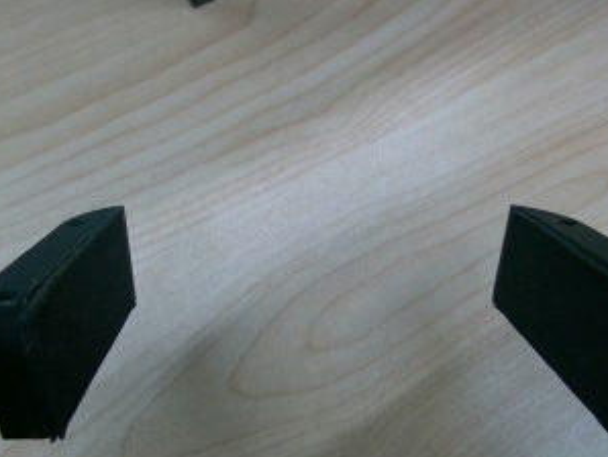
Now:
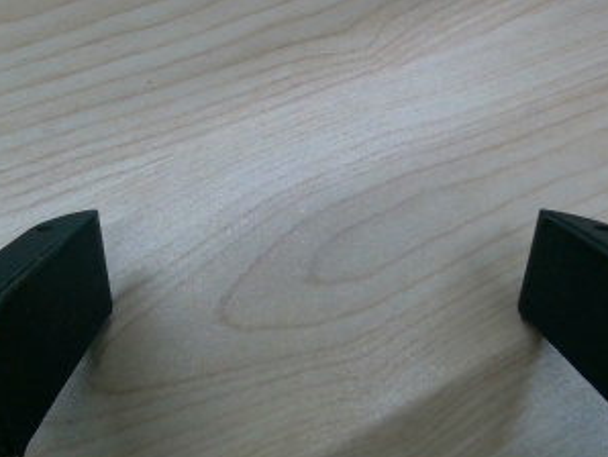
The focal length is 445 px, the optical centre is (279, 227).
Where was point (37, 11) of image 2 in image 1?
[53, 119]
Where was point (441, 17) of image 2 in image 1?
[407, 91]
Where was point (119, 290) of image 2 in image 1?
[141, 371]
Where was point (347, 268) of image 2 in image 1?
[339, 334]
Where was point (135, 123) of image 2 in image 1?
[145, 216]
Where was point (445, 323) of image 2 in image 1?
[428, 379]
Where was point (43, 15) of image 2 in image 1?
[58, 122]
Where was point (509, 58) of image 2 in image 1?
[470, 124]
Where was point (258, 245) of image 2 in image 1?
[259, 320]
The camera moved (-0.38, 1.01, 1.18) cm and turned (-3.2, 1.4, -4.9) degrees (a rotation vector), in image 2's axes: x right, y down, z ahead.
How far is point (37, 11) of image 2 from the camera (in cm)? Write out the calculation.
Same point in image 1: (53, 119)
Lens distortion: small
Without the rotation = (53, 119) rotated by (3.2, -1.4, 4.9) degrees = (47, 71)
Parallax in y = 71 − 11 = 60 px
Pixels from centre = 71 − 227 = -156 px
Depth = (focal length × move down − pixels from centre × move ahead) ÷ parallax = (445 × 1.01 − (-156) × 1.18) ÷ 60 = (449.45 − (-184.08)) ÷ 60 = 633.53 ÷ 60 = 10.6 cm
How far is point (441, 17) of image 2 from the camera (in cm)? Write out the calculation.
Same point in image 1: (407, 91)
Lens distortion: small
Without the rotation = (407, 91) rotated by (3.2, -1.4, 4.9) degrees = (410, 76)
Parallax in y = 76 − 17 = 59 px
Pixels from centre = 76 − 227 = -151 px
Depth = (focal length × move down − pixels from centre × move ahead) ÷ parallax = (445 × 1.01 − (-151) × 1.18) ÷ 59 = (449.45 − (-178.18)) ÷ 59 = 627.63 ÷ 59 = 10.6 cm
